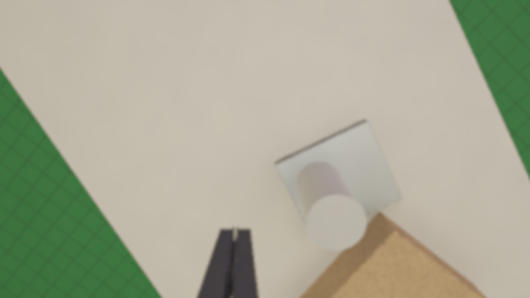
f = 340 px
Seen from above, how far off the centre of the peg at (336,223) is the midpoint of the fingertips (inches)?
2

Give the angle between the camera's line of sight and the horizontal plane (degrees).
76

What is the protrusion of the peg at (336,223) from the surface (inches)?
3

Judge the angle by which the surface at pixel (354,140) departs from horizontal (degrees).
1

